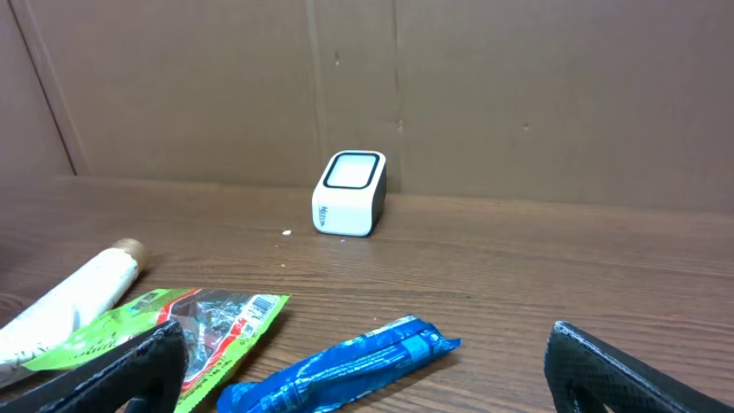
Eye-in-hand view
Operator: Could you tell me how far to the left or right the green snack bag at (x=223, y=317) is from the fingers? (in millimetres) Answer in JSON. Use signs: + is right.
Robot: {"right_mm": -134}
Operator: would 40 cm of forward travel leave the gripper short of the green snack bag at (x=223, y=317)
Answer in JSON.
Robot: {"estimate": false}
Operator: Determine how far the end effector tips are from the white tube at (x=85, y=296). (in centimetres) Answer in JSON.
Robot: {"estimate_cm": 41.6}
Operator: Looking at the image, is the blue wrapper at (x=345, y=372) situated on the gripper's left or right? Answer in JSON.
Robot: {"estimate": "left"}
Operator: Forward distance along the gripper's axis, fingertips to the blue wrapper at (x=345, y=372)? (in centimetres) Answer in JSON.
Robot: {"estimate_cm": 12.3}
